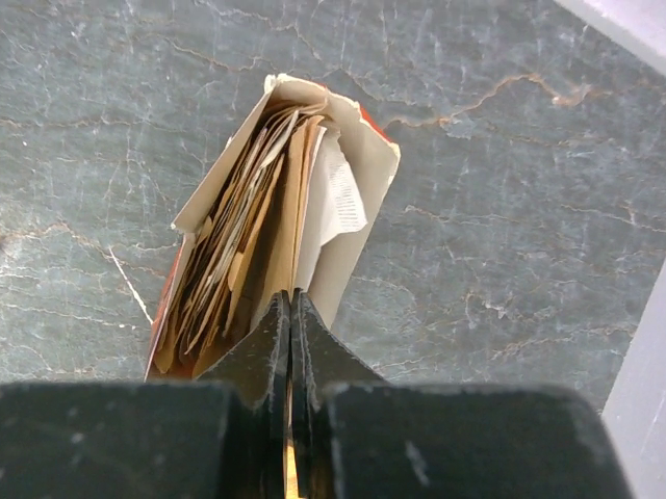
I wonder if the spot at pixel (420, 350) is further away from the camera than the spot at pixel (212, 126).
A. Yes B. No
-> A
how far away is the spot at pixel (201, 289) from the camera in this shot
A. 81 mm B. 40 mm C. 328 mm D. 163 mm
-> D
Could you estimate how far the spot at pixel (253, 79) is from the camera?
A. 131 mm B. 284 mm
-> B
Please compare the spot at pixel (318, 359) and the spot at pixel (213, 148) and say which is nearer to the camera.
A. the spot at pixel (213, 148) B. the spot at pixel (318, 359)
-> B
